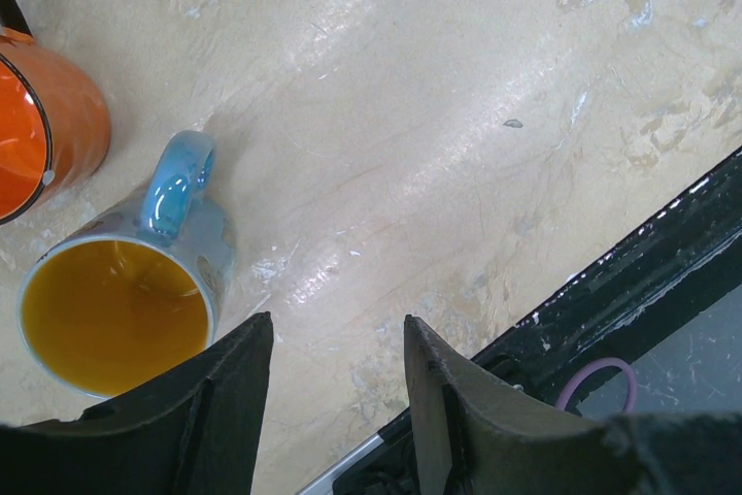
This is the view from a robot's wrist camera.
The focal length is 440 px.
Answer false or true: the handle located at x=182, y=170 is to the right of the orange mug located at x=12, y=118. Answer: True
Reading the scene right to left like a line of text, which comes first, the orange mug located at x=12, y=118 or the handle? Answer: The handle
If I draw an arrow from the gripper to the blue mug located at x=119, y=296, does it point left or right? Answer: Left
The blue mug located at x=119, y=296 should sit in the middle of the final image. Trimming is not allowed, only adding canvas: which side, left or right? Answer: Left
